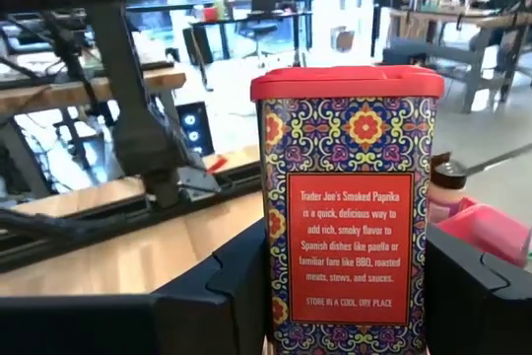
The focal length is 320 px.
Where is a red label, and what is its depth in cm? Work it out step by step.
Position in the image: (349, 206)
Opposite edges: (350, 173), (350, 322)
Apparent size = 322 - 173 = 149 px
Physical size ≈ 3.8 cm
Depth = focal length * physical size / apparent size = 320 * 3.8 / 149 = 8.2 cm
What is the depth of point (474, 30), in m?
2.894
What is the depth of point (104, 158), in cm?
232.7
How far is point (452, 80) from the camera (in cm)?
341.6
